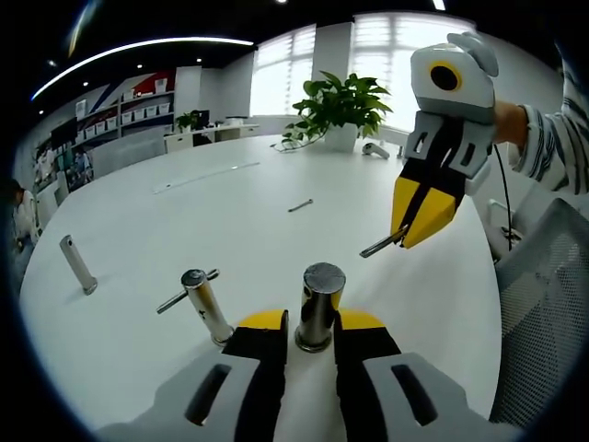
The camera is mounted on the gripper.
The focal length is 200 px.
Is the potted plant located at 339,109 farther from the camera than the surface at 392,344, or is it the other way around? Use a full sentence. Don't guess: give "n/a" if it isn't shown. Answer: Of the potted plant located at 339,109 and the surface at 392,344, the camera is farther from the potted plant located at 339,109.
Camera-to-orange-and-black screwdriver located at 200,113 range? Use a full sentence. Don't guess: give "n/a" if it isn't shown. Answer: n/a
Find out if the surface at 165,206 is farther than 50 cm from the camera Answer: Nope
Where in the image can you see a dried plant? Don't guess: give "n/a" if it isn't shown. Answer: n/a
